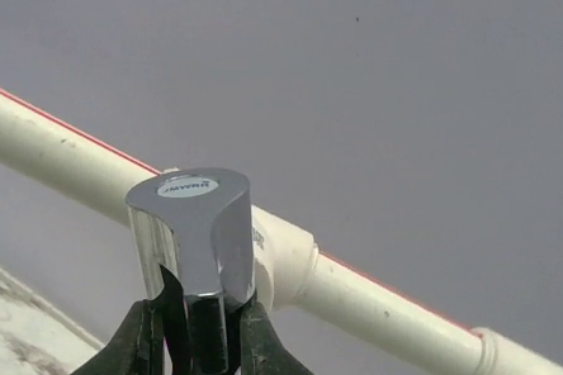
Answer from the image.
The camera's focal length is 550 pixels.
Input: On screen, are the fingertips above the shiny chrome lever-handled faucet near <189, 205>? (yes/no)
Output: No.
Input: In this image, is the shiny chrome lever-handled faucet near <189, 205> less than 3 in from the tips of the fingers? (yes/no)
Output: Yes.
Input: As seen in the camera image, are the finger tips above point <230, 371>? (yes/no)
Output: Yes.
